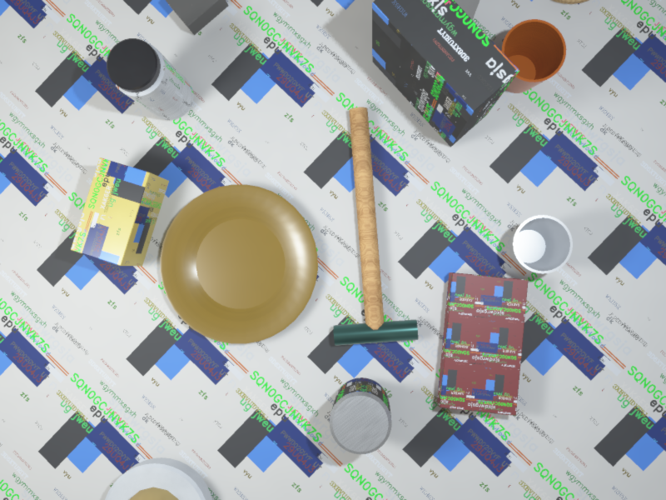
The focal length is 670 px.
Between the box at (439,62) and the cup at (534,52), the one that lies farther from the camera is the cup.
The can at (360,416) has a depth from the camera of 787 mm.
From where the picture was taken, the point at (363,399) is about 787 mm away.
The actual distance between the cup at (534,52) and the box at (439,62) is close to 237 mm.
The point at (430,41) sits 701 mm from the camera.
